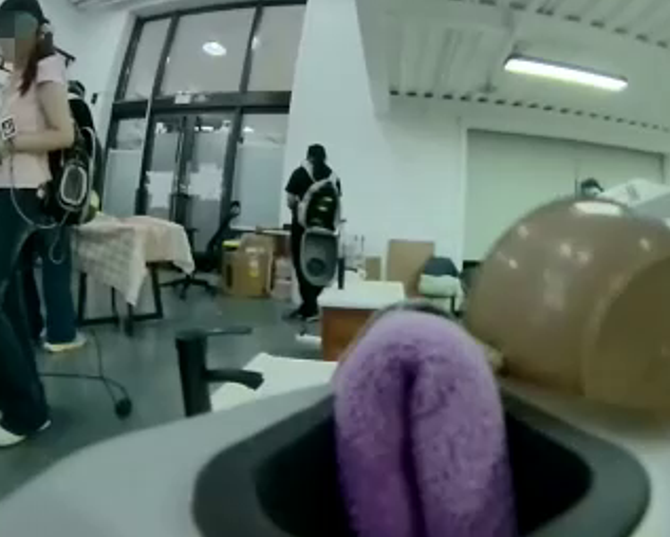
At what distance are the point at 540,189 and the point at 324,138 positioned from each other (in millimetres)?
3156

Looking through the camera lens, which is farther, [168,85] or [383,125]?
[168,85]

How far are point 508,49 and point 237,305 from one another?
3615 millimetres

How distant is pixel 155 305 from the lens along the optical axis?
2.566 meters

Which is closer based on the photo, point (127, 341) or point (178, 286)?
point (127, 341)

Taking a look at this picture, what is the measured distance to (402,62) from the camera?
2913 millimetres

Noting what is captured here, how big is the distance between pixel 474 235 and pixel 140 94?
231.03 inches

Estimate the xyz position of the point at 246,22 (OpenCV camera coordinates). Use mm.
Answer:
(-1645, -3904, 4336)

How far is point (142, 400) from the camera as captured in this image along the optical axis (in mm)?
1446

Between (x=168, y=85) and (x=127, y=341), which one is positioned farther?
(x=168, y=85)

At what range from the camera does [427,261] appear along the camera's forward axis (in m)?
4.009

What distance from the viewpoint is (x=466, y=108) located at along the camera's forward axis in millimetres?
3729

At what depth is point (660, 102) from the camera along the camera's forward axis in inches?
93.74

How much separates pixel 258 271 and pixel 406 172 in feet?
7.334

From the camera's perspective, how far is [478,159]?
390.6 centimetres

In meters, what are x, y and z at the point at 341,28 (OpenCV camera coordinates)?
(-0.054, -3.385, 3.805)

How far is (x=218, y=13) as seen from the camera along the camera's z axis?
4.397 m
